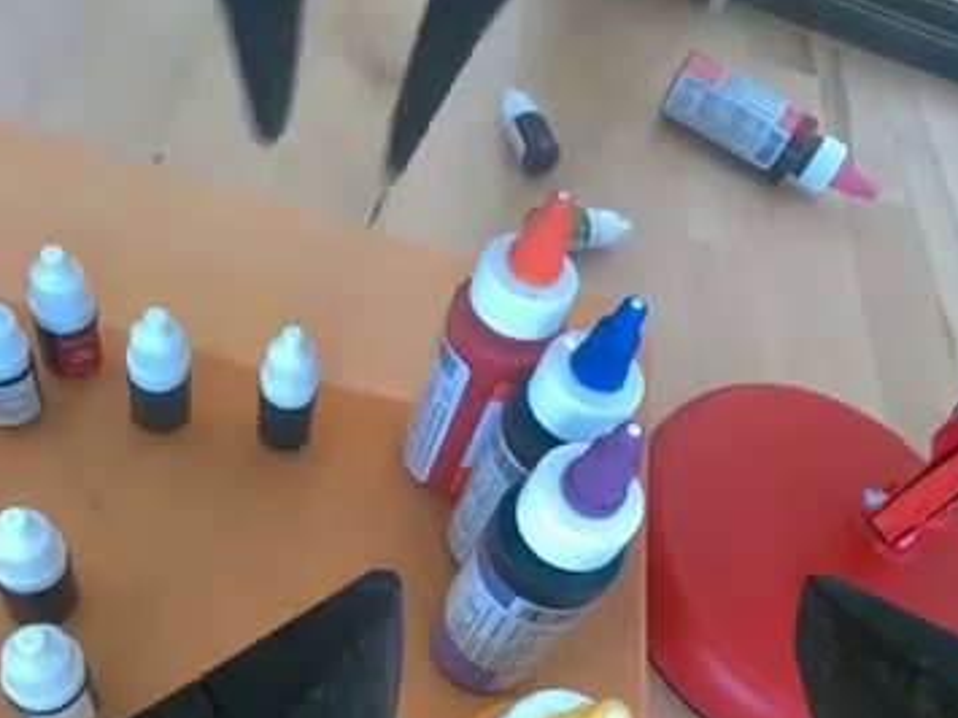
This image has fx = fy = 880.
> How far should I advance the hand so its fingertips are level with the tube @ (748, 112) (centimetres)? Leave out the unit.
38.1
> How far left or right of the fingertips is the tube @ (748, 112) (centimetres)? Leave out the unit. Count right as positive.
+10.8
